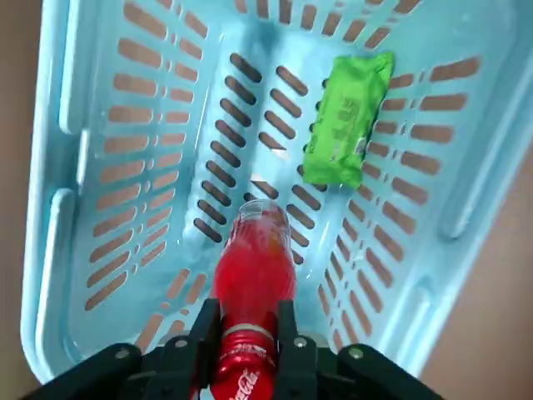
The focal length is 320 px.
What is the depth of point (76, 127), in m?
0.168
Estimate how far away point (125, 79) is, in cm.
19.2
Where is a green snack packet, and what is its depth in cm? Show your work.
Location: (360, 79)
Endpoints: (328, 184), (364, 57)
Size in pixels = sqrt((364 - 328)^2 + (184 - 57)^2) = 132 px
Physical size ≈ 11.6 cm
Distance = focal length * physical size / size in pixels = 320 * 11.6 / 132 = 28.1 cm
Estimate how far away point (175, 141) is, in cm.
29.1
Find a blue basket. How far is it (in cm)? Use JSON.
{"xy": [176, 106], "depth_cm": 27.2}
